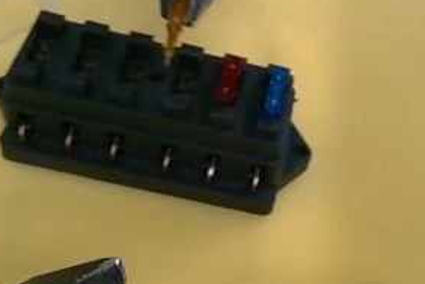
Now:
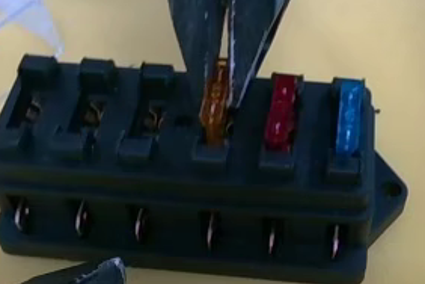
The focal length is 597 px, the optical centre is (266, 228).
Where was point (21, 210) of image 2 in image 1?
[25, 125]
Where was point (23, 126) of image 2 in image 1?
[38, 62]
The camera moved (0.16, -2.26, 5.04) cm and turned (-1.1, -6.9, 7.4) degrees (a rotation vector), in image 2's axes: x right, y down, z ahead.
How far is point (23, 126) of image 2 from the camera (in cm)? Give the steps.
In image 1: (38, 62)
Lens distortion: small
Corrected for the turn = (38, 62) rotated by (1.1, 6.9, -7.4) degrees = (97, 82)
Parallax in x = 97 − 23 = 74 px
Pixels from centre = 97 − 266 = -169 px
Depth = (focal length × move right − pixels from centre × move ahead) / parallax = (597 × 0.16 − (-169) × 5.04) / 74 = (95.52 − (-851.76)) / 74 = 947.28 / 74 = 12.8 cm
